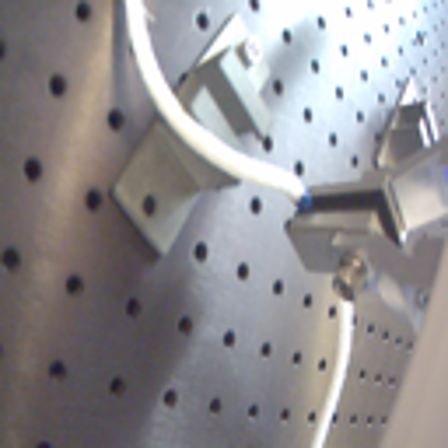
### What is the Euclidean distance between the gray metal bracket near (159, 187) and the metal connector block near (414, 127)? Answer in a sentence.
The gray metal bracket near (159, 187) and the metal connector block near (414, 127) sit about 188 mm from each other.

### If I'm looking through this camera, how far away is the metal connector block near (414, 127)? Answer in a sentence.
The scene depth at the metal connector block near (414, 127) is 234 mm.

